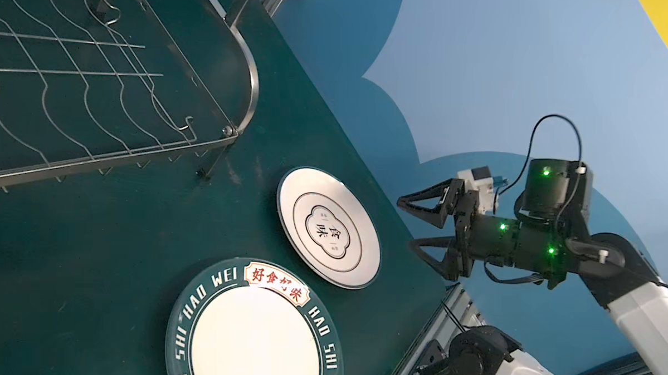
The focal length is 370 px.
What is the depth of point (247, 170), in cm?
51.4
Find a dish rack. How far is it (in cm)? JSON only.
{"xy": [12, 77], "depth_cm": 35.1}
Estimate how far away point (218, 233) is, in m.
0.432
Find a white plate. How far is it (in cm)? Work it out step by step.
Position in the image: (324, 218)
Edge pixels: (288, 173), (370, 282)
Apparent size = √((370 − 288)² + (282 − 173)²) = 136 px
Real size ≈ 19.4 cm
Depth = focal length × real size / apparent size = 370 × 19.4 / 136 = 52.8 cm
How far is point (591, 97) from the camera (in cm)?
62.7
